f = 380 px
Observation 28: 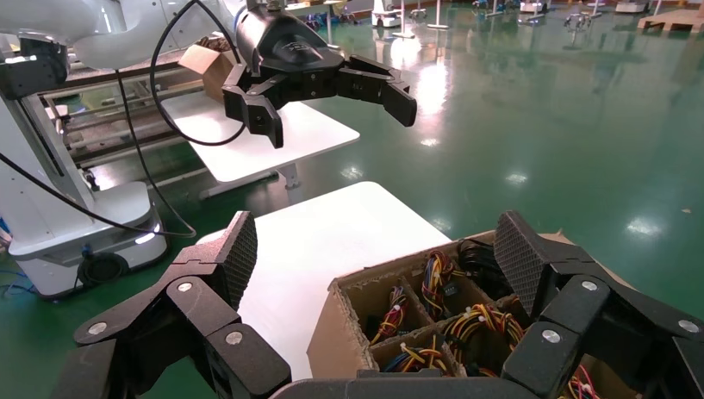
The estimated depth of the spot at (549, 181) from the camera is 2.28 m.
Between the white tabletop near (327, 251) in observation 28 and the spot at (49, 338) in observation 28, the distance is 1.37 m.
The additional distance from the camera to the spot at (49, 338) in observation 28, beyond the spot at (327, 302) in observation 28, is 1.00 m.
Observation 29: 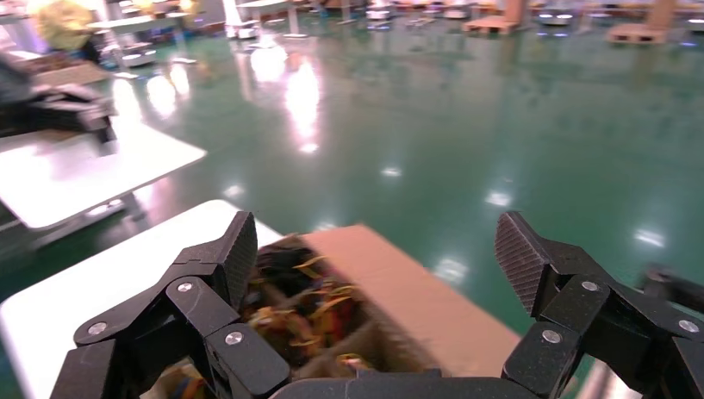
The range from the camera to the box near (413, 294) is 0.50 m.
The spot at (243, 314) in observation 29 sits 0.50 m from the camera.
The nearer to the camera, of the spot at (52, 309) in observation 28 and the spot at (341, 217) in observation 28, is the spot at (341, 217) in observation 28.
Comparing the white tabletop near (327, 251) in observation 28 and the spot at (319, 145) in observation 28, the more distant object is the spot at (319, 145) in observation 28.
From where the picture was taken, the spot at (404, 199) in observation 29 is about 2.26 m away.
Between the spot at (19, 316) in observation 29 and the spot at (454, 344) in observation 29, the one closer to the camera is the spot at (454, 344) in observation 29.
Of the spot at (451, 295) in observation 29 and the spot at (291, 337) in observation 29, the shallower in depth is the spot at (291, 337) in observation 29.
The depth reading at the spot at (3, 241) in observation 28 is 1.99 m.
